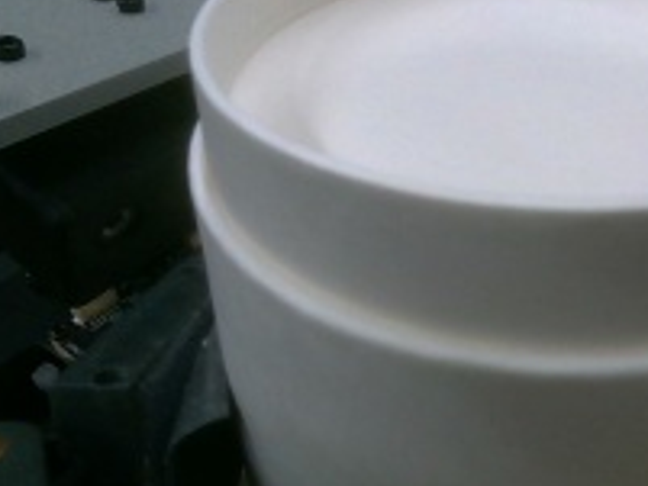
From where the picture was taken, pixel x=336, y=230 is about 5 cm away.
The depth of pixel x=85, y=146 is 13 cm.
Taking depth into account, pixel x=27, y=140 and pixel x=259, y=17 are 7 cm apart.
